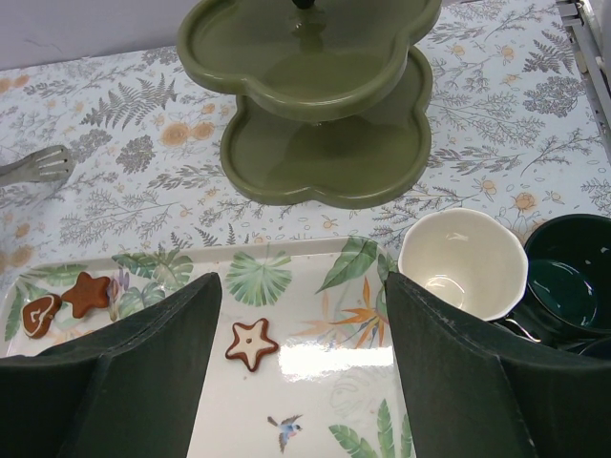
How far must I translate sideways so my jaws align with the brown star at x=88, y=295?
24 cm left or so.
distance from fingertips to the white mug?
About 18 cm.
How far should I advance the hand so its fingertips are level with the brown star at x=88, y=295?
Roughly 13 cm.
